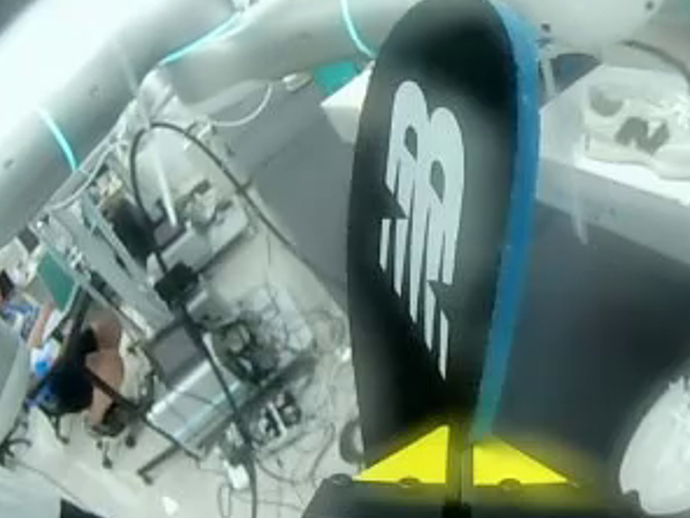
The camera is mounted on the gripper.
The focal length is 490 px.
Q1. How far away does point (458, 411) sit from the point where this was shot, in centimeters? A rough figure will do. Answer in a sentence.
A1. Relative to the camera, point (458, 411) sits at a depth of 12 centimeters.

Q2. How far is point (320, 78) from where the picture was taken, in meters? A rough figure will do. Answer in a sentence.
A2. Point (320, 78) sits 1.76 meters from the camera.

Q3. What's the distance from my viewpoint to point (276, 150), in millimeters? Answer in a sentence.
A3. The distance between the lens and point (276, 150) is 1808 millimeters.

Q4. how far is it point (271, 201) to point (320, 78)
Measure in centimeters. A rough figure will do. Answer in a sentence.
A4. A string stretched from point (271, 201) to point (320, 78) would measure 61 centimeters.

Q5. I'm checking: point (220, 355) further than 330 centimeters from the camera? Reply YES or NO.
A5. NO

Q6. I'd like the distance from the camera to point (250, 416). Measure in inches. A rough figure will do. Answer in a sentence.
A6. The camera sees point (250, 416) at a depth of 79 inches.

